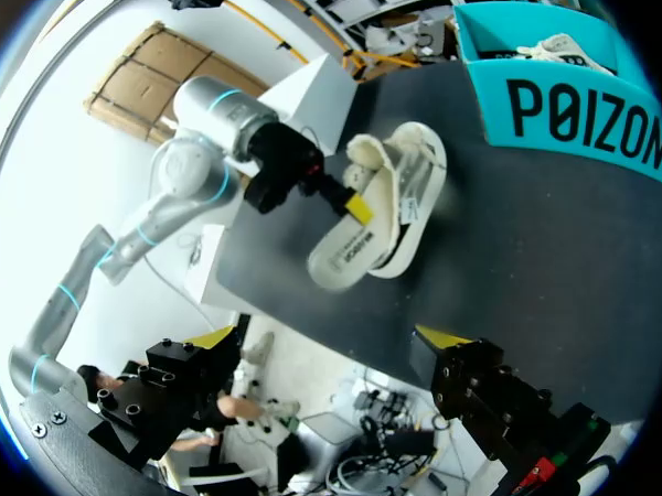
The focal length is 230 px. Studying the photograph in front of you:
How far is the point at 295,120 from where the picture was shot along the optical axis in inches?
16.79

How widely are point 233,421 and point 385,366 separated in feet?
4.11

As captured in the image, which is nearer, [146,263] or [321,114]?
[321,114]

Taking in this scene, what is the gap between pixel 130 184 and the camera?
99.1cm

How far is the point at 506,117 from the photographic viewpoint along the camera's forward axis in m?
0.21

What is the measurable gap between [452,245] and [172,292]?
62.81 inches

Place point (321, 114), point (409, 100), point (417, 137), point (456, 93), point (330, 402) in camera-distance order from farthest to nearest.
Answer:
point (330, 402) > point (321, 114) > point (409, 100) > point (456, 93) > point (417, 137)

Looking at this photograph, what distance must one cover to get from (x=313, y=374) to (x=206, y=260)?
90.1cm

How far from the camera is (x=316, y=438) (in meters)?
0.70

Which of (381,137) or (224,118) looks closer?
(224,118)

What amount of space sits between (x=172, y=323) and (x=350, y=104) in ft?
5.34

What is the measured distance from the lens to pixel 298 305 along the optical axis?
426 mm

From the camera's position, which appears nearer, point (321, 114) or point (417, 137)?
point (417, 137)

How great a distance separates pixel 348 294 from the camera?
0.36m

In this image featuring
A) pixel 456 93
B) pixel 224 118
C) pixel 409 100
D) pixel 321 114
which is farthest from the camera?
pixel 321 114

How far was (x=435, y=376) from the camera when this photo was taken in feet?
0.25

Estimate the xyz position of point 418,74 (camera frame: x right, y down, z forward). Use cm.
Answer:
(21.9, -42.8, 42.9)

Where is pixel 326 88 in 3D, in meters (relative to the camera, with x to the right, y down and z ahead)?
(-0.010, -0.394, 0.481)

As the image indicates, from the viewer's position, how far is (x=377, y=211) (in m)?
0.30

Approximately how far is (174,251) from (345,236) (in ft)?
4.68

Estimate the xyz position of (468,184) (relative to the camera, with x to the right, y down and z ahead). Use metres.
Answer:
(0.201, -0.093, 0.291)

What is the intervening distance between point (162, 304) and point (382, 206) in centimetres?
155.9

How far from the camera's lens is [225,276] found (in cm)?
66.8
